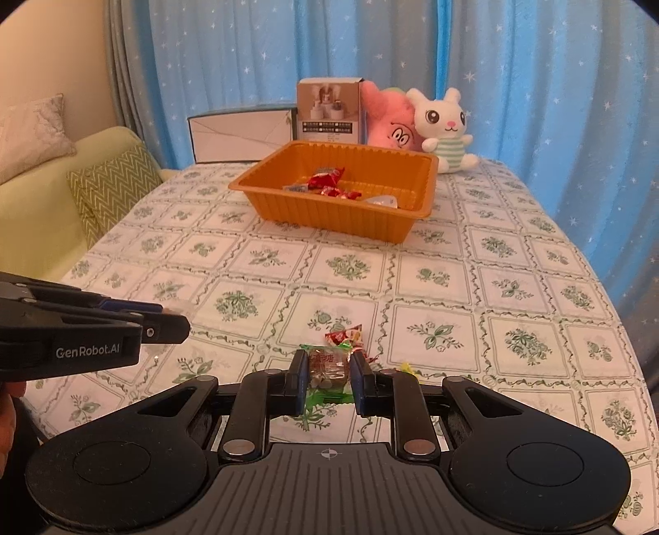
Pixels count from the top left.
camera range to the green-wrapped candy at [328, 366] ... 12.8 centimeters.
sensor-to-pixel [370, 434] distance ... 20.8 centimeters.
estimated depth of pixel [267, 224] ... 44.3 centimeters.
